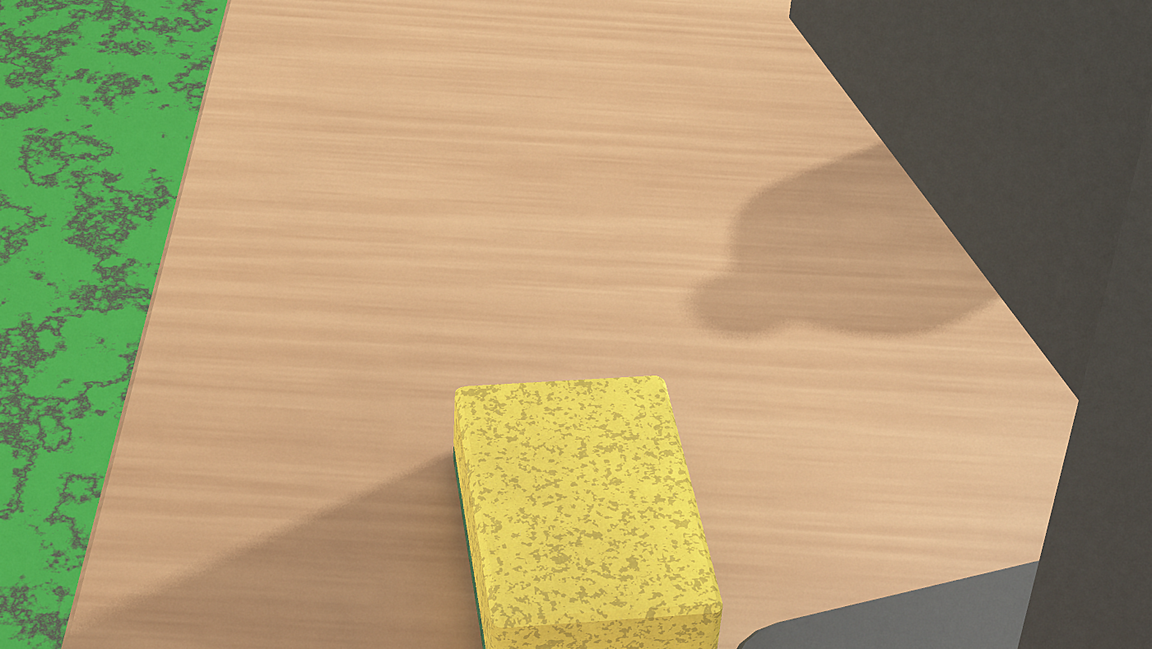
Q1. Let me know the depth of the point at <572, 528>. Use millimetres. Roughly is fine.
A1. 768

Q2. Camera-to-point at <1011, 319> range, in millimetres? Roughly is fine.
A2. 908

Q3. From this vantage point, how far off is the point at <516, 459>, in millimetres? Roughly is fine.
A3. 790

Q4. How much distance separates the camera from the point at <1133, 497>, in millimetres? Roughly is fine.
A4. 607

